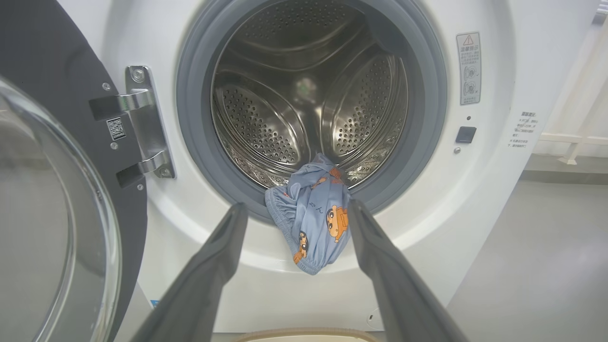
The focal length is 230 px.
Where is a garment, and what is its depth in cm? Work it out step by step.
Position in the image: (307, 203)
Edge pixels: (295, 172), (337, 256)
Apparent size = √((337 - 295)² + (256 - 172)²) = 94 px
Real size ≈ 15.1 cm
Depth = focal length · real size / apparent size = 230 · 15.1 / 94 = 36.9 cm
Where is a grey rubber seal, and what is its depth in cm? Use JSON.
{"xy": [224, 13], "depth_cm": 22.2}
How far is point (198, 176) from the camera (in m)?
0.312
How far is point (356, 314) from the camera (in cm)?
45.1
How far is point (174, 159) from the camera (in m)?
0.299
